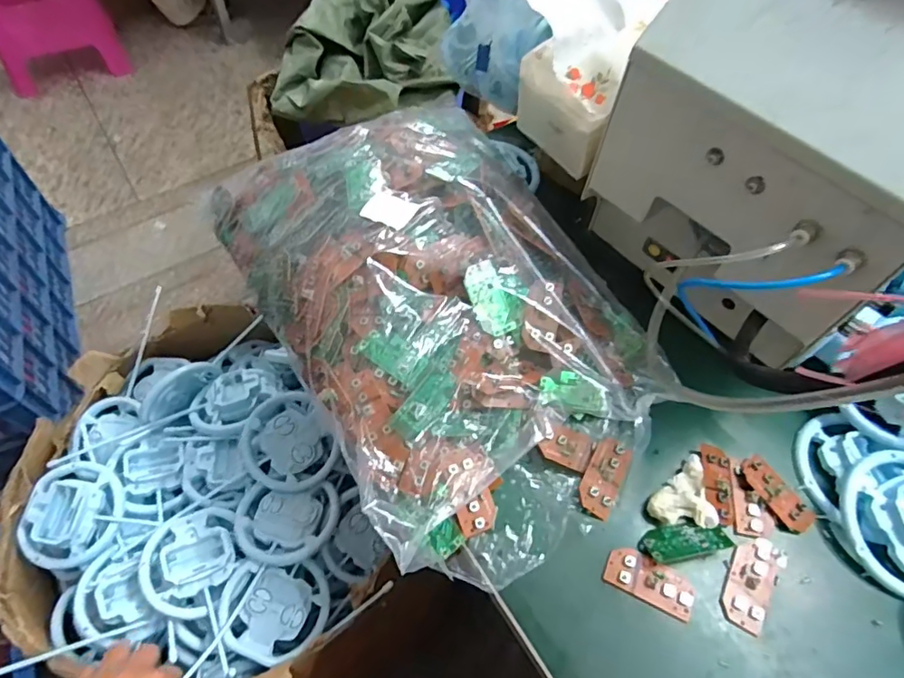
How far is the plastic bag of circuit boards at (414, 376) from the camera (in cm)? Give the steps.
Edge pixels: (278, 154), (536, 568)
True span ≈ 39.9 cm
Span in pixels = √((536 - 278)² + (568 - 154)²) = 488 px
Focal length ≈ 540 px
Distance from the camera = focal length × true span / span in pixels = 540 × 39.9 / 488 = 44.2 cm
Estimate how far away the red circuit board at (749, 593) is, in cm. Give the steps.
Edge pixels: (768, 539), (736, 626)
True span ≈ 6.6 cm
Span in pixels = √((768 - 736)² + (626 - 539)²) = 93 px
Distance from the camera = focal length × true span / span in pixels = 540 × 6.6 / 93 = 38.3 cm
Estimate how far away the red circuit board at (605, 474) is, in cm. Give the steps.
Edge pixels: (618, 441), (589, 514)
True span ≈ 6.0 cm
Span in pixels = √((618 - 589)² + (514 - 441)²) = 79 px
Distance from the camera = focal length × true span / span in pixels = 540 × 6.0 / 79 = 41.0 cm
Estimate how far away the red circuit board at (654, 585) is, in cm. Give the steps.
Edge pixels: (607, 559), (693, 604)
True span ≈ 6.8 cm
Span in pixels = √((693 - 607)² + (604 - 559)²) = 97 px
Distance from the camera = focal length × true span / span in pixels = 540 × 6.8 / 97 = 37.9 cm
